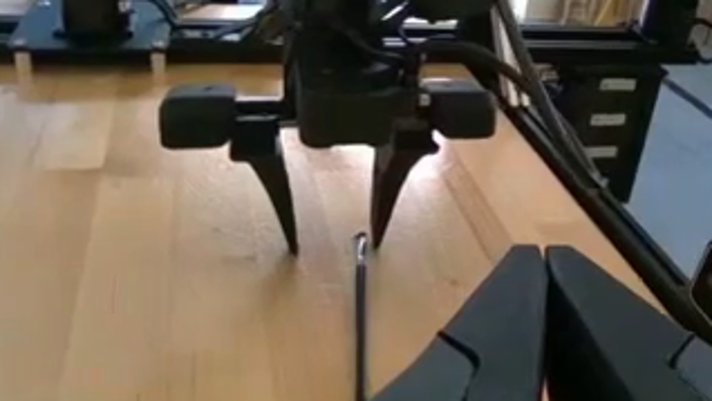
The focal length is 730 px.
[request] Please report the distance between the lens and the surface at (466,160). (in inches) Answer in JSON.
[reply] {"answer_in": 22.6}
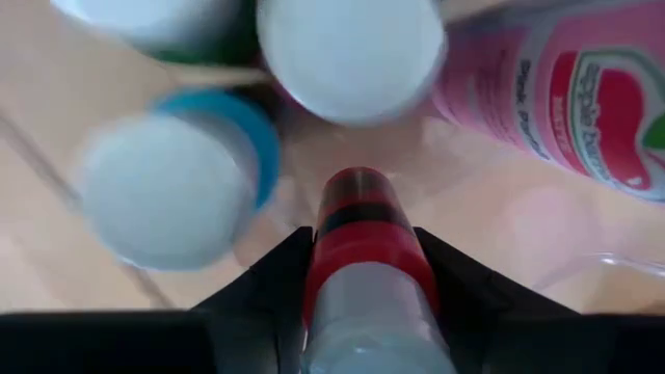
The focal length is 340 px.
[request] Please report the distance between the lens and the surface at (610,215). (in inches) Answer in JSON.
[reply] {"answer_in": 7.2}
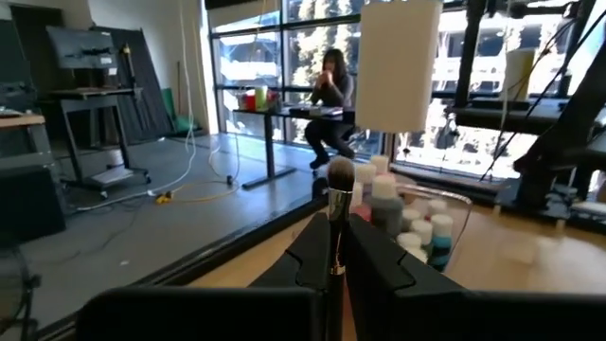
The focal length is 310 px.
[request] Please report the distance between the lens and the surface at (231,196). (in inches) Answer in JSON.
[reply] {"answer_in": 114.1}
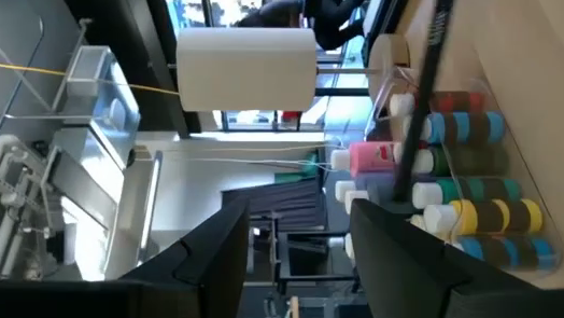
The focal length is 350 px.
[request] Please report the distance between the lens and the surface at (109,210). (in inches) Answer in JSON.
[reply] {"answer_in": 135.0}
